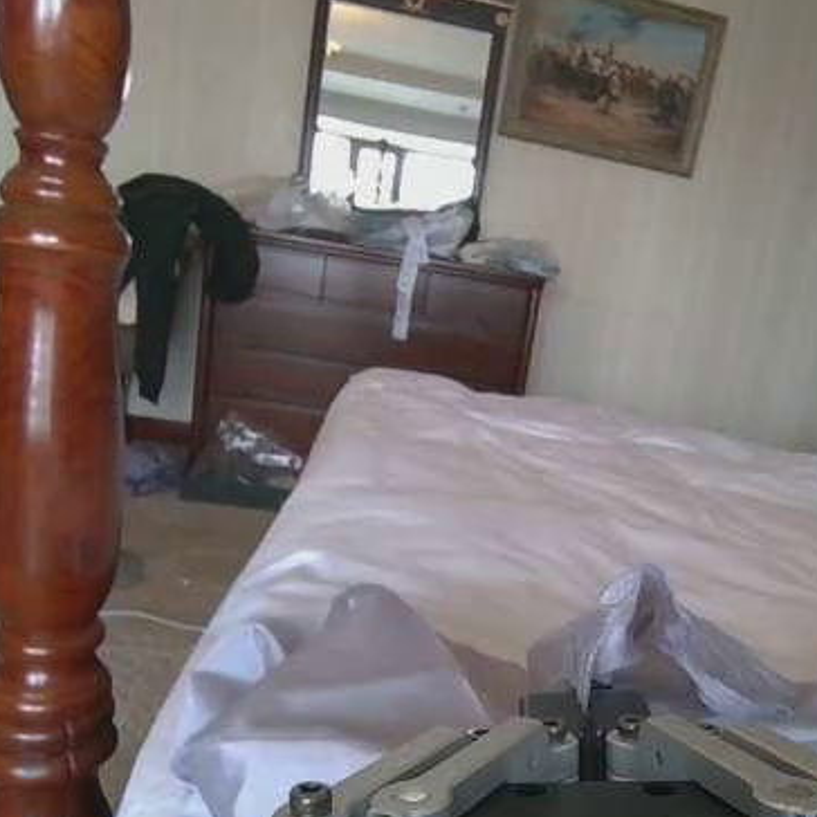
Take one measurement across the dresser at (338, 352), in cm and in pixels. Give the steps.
Real size ≈ 115.6 cm
Edge pixels: (200, 335), (525, 375)
Size in the image = √((525 - 200)² + (375 - 335)²) = 327 px
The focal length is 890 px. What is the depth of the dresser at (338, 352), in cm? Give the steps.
Depth = focal length × real size / size in the image = 890 × 115.6 / 327 = 314.6 cm
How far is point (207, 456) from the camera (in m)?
3.02
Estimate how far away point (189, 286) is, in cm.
313.4
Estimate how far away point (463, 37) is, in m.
3.33
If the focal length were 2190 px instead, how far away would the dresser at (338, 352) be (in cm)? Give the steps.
Depth = focal length × real size / size in the image = 2190 × 115.6 / 327 = 774.2 cm
